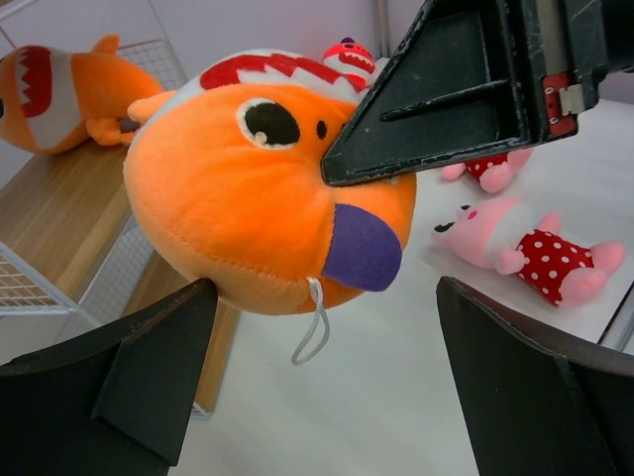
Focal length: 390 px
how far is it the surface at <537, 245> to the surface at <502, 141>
around 35.6 cm
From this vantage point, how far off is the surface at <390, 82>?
around 15.6 cm
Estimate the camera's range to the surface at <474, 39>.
around 15.0 cm
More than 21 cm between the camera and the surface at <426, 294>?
yes
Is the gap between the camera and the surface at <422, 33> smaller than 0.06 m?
no
